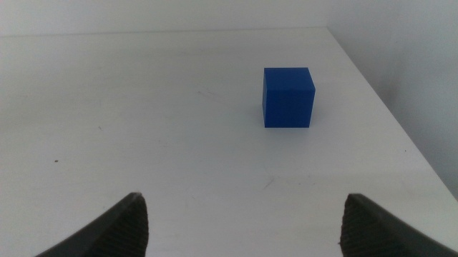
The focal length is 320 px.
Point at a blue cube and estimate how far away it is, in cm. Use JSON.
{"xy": [288, 93], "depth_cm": 34.3}
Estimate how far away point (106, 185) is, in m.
0.306
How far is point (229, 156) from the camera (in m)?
0.335
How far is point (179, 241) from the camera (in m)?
0.257
